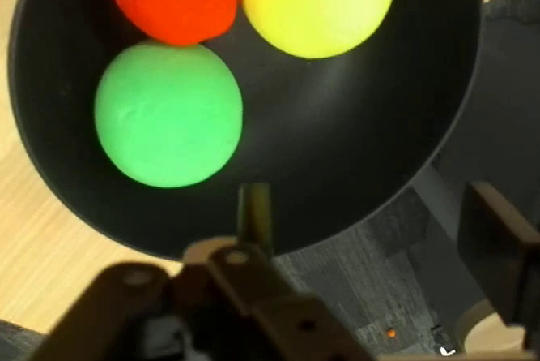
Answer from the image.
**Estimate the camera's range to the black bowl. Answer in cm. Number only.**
28

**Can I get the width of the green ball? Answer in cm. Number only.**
6

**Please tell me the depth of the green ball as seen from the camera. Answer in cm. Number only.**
21

